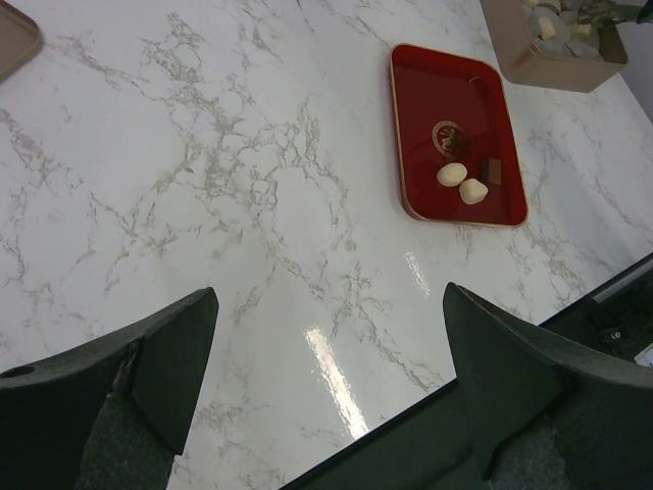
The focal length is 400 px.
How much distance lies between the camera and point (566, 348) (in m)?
0.09

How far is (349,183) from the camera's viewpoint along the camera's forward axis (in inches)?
17.25

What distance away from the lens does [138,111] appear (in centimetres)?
38.9

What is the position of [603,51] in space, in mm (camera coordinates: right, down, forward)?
(421, -302, 614)

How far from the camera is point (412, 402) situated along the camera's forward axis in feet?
1.27

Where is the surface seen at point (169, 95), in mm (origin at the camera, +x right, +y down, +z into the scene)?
(-166, -154, 404)

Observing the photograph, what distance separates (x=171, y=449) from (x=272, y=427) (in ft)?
0.84

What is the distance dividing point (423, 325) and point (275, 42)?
0.36 m

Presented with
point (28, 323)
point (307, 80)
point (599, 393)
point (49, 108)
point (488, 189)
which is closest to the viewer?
point (599, 393)

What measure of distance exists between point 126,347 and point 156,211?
307mm

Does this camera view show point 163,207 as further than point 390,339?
No

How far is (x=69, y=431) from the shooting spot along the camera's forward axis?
0.217ft

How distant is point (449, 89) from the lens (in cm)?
52.8

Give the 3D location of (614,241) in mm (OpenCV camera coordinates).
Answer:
(386, -7, 541)

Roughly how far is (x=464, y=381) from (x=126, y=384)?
0.10m

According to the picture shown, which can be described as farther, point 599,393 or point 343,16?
point 343,16

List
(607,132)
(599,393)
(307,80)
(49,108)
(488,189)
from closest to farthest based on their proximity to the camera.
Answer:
(599,393)
(49,108)
(307,80)
(488,189)
(607,132)

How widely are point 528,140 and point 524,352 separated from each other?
0.54 meters

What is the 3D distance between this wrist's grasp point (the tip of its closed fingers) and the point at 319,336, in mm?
239

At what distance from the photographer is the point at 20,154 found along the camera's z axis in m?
0.34

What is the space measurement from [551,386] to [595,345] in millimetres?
491

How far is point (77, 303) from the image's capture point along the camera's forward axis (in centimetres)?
32.5

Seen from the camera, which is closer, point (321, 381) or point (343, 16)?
point (321, 381)

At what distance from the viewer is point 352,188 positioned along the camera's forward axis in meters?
0.44

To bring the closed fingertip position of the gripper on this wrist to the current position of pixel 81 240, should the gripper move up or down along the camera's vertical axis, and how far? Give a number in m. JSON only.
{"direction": "up", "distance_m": 0.024}

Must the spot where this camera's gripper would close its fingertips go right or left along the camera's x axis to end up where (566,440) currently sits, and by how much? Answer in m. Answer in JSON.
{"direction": "right", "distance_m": 0.044}

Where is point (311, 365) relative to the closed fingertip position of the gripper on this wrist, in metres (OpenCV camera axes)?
(-0.017, 0.092, 0.219)
